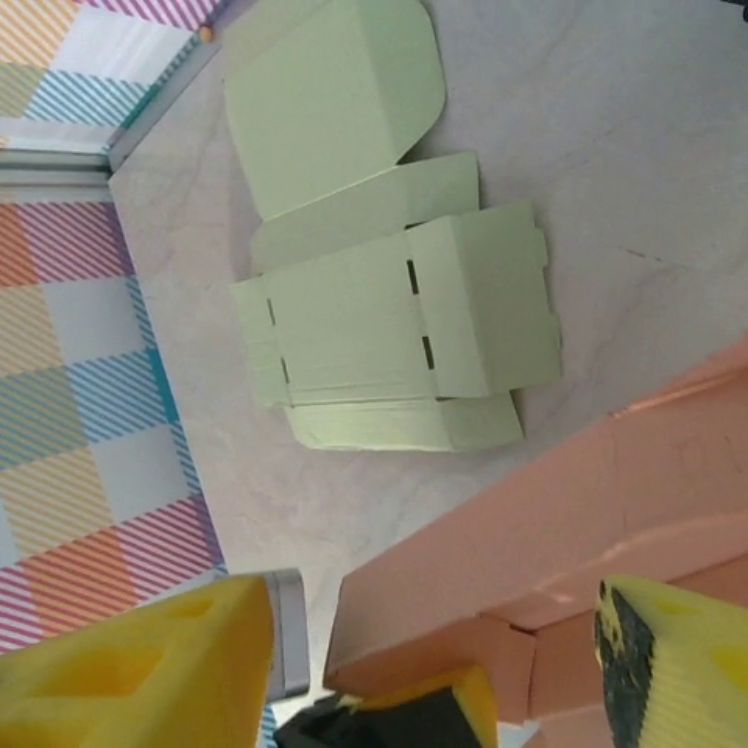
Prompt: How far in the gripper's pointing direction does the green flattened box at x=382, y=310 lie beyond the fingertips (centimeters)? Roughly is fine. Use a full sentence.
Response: The fingertips would come level with the green flattened box at x=382, y=310 after a forward move of 29 cm.

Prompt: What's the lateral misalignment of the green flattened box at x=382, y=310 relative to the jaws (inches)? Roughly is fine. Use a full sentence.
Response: The side-to-side move that centers the gripper on the green flattened box at x=382, y=310 is 1 in left.

